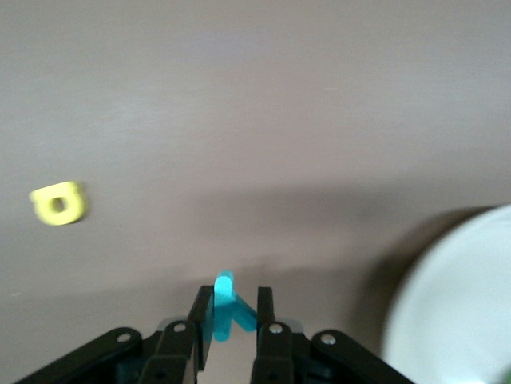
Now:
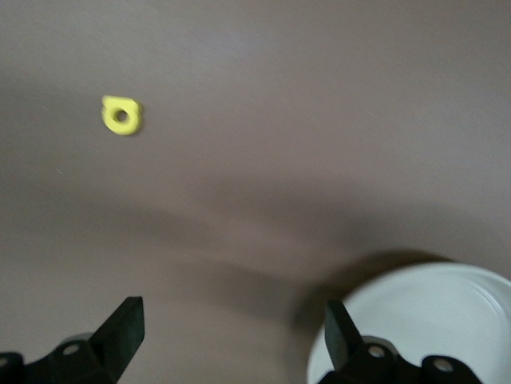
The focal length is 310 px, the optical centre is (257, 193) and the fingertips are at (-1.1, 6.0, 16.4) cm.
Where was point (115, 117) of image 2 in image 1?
[53, 207]
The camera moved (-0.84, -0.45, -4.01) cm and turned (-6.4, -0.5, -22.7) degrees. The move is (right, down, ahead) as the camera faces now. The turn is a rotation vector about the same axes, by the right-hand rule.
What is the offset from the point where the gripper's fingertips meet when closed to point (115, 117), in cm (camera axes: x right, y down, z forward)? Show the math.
Match in image 1: (53, 207)
Lens distortion: small
With the camera's turn undone = (53, 207) rotated by (6.4, 0.5, 22.7) degrees = (71, 93)
Parallax in x = 71 − 115 = -44 px
Pixels from centre = 71 − 257 = -186 px
Depth = (focal length × move right − pixels from centre × move ahead) / parallax = (310 × (-0.84) − (-186) × (-4.01)) / (-44) = (-260.4 − 745.86) / (-44) = -1006.26 / (-44) = 22.9 cm
Right of the camera = (x − centre x) × depth / focal length = (115 − 257) × 22.9 / 310 = -10.5 cm
Down from the camera = (y − centre y) × depth / focal length = (117 − 193) × 22.9 / 310 = -5.6 cm
From the fingertips = (right, down, depth) − fingertips = (-10.5, -5.6, 22.9) − (-1.1, 6.0, 16.4) = (-9.4, -11.6, 6.5) cm
Between the fingers? no
